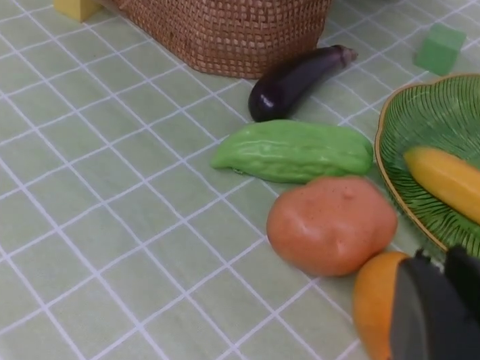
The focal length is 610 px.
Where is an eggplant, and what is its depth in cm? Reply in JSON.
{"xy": [292, 78], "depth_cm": 53.9}
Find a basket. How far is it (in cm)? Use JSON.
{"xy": [229, 3], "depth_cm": 52.1}
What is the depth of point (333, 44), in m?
0.650
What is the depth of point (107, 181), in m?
0.474
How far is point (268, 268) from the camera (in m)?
0.437
